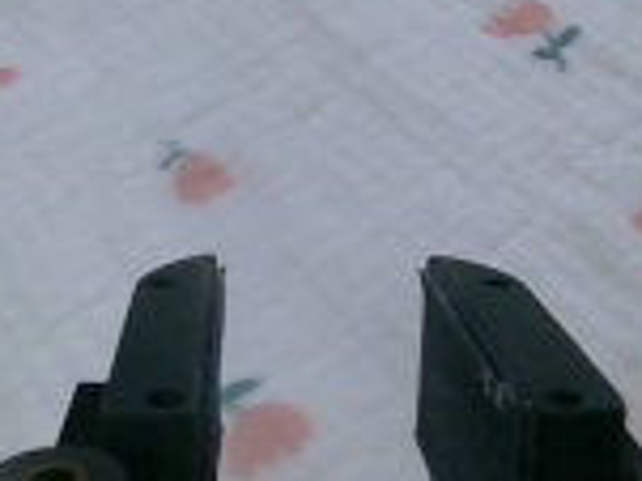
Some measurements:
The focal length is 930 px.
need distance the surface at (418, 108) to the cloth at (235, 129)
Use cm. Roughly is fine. Roughly 5 cm in a straight line.
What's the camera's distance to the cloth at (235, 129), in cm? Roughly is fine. 25 cm.
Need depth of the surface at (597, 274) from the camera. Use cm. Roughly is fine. 20 cm or so.
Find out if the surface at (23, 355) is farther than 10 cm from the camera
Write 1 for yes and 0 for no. 1
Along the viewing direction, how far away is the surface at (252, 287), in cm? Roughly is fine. The surface at (252, 287) sits about 21 cm away.
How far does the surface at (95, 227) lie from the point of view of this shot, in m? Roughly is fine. Somewhere near 0.23 m.
